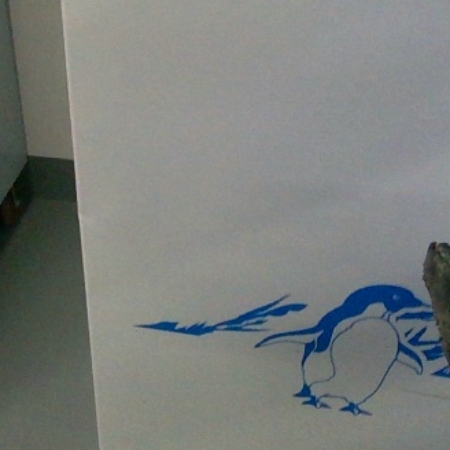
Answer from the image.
what's the in-plane offset to the blue penguin art seen at [357, 349] from the tool tip's line
a) 13 cm to the right, then 24 cm up
b) 13 cm to the left, then 24 cm down
c) 13 cm to the right, then 24 cm down
d) 13 cm to the left, then 24 cm up
Answer: c
How far does the hand have to reach forward to get level with the blue penguin art seen at [357, 349]?
a) 34 cm
b) 17 cm
Answer: b
